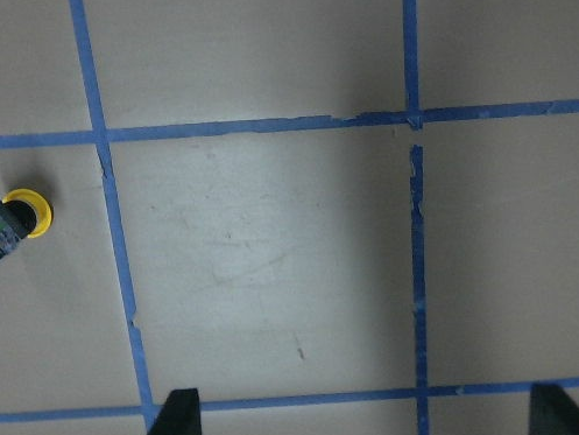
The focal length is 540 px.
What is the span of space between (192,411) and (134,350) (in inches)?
14.08

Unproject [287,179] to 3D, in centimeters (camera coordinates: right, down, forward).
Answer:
(-0.2, -3.0, 42.6)

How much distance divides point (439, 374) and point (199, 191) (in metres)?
0.259

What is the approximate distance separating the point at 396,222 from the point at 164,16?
0.235 metres

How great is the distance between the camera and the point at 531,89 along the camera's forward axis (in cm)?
39.7

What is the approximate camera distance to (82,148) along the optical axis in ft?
1.398

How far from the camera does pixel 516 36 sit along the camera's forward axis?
38.7 cm

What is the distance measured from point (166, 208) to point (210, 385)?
0.163 meters

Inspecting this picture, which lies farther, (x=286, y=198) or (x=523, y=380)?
(x=523, y=380)

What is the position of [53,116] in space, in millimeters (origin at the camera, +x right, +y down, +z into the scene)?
(-180, -77, 420)

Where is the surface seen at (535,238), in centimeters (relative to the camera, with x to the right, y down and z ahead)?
(20.0, 1.7, 43.1)

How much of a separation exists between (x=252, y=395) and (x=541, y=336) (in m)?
0.256

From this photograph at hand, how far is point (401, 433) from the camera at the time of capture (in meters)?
0.488

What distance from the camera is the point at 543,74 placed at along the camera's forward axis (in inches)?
15.50

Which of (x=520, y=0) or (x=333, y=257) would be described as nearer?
(x=520, y=0)

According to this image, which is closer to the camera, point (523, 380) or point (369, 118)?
point (369, 118)

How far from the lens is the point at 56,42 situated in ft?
1.324

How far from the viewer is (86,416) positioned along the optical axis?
0.496 metres

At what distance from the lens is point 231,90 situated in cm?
40.8

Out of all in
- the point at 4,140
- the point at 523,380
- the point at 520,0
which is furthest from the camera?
the point at 523,380

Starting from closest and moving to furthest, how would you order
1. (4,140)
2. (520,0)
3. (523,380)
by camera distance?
(520,0)
(4,140)
(523,380)

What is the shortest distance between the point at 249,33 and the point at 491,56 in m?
0.180

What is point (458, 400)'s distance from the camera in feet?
1.563
